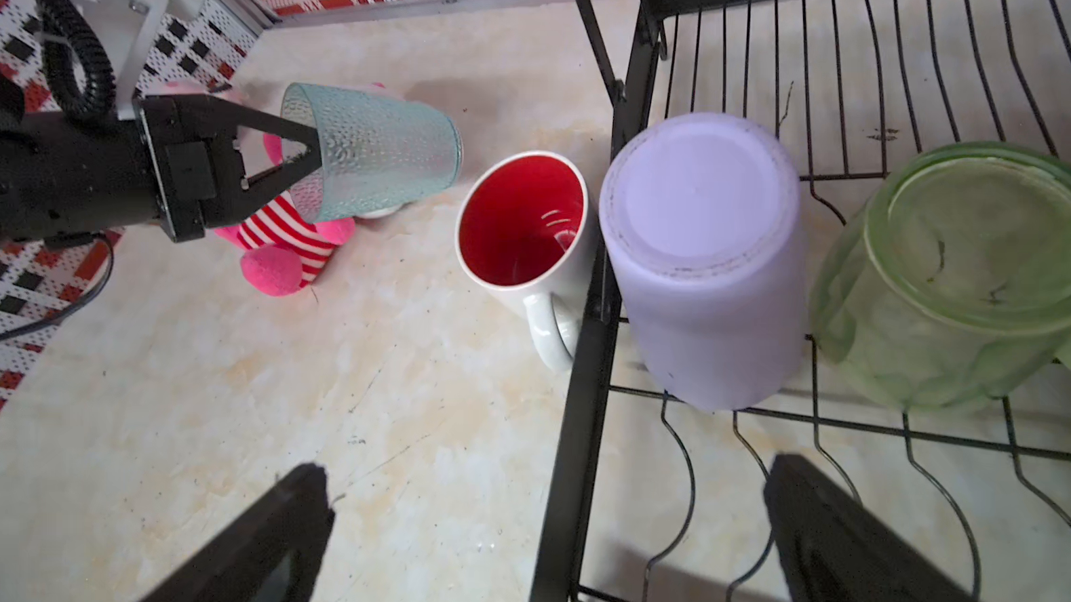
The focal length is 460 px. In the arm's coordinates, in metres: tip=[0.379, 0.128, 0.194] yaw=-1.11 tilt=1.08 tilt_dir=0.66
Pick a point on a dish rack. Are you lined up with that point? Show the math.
Dish rack: pixel (594, 404)
Spot straight below the gripper: (667, 537)
Gap right in the image: about -0.022 m
Gap up in the image: about 0.052 m
Image right, in the arm's axes = (cos(yaw), sin(yaw)) = (cos(-1.11), sin(-1.11)) = (0.445, -0.896)
Image up, in the arm's axes = (-sin(yaw), cos(yaw)) = (0.896, 0.445)
Move = gap right * image right + gap up * image up = -0.022 * (0.445, -0.896) + 0.052 * (0.896, 0.445) = (0.037, 0.043) m
Target = tip + move = (0.379, 0.128) + (0.037, 0.043) = (0.416, 0.171) m
Distance to move = sqrt(0.037^2 + 0.043^2) = 0.057 m
Lined up (within 0.02 m)? 0.057 >= 0.02, so no
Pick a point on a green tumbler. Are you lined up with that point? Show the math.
Green tumbler: pixel (968, 276)
Spot straight below the gripper: (667, 537)
Gap right in the image: about 0.119 m
Gap up in the image: about 0.063 m
Image right, in the arm's axes = (cos(yaw), sin(yaw)) = (cos(-1.11), sin(-1.11)) = (0.445, -0.896)
Image up, in the arm's axes = (-sin(yaw), cos(yaw)) = (0.896, 0.445)
Move = gap right * image right + gap up * image up = 0.119 * (0.445, -0.896) + 0.063 * (0.896, 0.445) = (0.109, -0.079) m
Target = tip + move = (0.379, 0.128) + (0.109, -0.079) = (0.488, 0.049) m
Distance to move = sqrt(0.109^2 + (-0.079)^2) = 0.135 m
Lined up (within 0.02 m)? 0.135 >= 0.02, so no
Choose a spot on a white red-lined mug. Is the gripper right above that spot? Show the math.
White red-lined mug: pixel (522, 236)
Spot straight below the gripper: (667, 537)
Gap right in the image: about -0.068 m
Gap up in the image: about 0.163 m
Image right, in the arm's axes = (cos(yaw), sin(yaw)) = (cos(-1.11), sin(-1.11)) = (0.445, -0.896)
Image up, in the arm's axes = (-sin(yaw), cos(yaw)) = (0.896, 0.445)
Move = gap right * image right + gap up * image up = -0.068 * (0.445, -0.896) + 0.163 * (0.896, 0.445) = (0.116, 0.133) m
Target = tip + move = (0.379, 0.128) + (0.116, 0.133) = (0.495, 0.261) m
Distance to move = sqrt(0.116^2 + 0.133^2) = 0.176 m
Lined up (within 0.02 m)? 0.176 >= 0.02, so no
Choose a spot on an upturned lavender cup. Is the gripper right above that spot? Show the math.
Upturned lavender cup: pixel (707, 256)
Spot straight below the gripper: (667, 537)
Gap right in the image: about 0.041 m
Gap up in the image: about 0.061 m
Image right, in the arm's axes = (cos(yaw), sin(yaw)) = (cos(-1.11), sin(-1.11)) = (0.445, -0.896)
Image up, in the arm's axes = (-sin(yaw), cos(yaw)) = (0.896, 0.445)
Move = gap right * image right + gap up * image up = 0.041 * (0.445, -0.896) + 0.061 * (0.896, 0.445) = (0.073, -0.010) m
Target = tip + move = (0.379, 0.128) + (0.073, -0.010) = (0.452, 0.118) m
Distance to move = sqrt(0.073^2 + (-0.010)^2) = 0.074 m
Lined up (within 0.02 m)? 0.074 >= 0.02, so no
